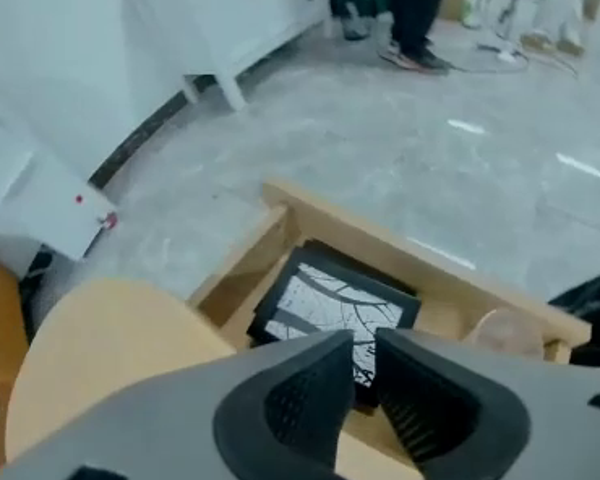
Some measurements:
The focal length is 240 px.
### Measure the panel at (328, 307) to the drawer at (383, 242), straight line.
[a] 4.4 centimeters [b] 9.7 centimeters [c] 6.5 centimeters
b

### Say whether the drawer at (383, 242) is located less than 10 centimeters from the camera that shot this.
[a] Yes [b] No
b

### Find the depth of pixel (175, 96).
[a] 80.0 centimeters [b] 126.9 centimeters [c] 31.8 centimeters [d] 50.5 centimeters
b

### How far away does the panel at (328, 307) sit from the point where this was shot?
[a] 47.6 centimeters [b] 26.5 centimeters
b

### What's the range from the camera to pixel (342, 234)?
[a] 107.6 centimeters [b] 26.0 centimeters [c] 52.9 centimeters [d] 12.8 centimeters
b

